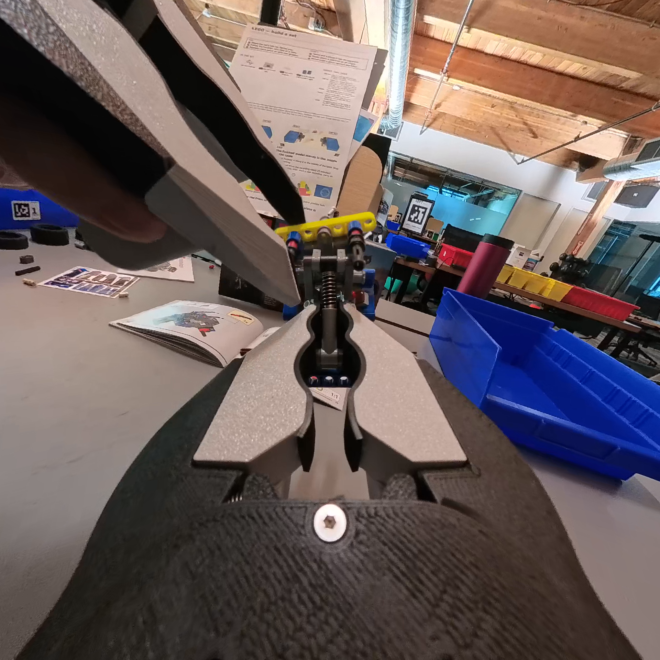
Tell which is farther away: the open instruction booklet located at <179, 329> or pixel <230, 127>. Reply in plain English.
From the camera's viewpoint, the farther of the open instruction booklet located at <179, 329> and pixel <230, 127> is the open instruction booklet located at <179, 329>.
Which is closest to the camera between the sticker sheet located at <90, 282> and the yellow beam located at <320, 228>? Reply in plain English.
Depth-wise, of the sticker sheet located at <90, 282> and the yellow beam located at <320, 228>, the nearer is the yellow beam.
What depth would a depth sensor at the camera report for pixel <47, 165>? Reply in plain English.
Pixel <47, 165> has a depth from the camera of 7.2 cm.
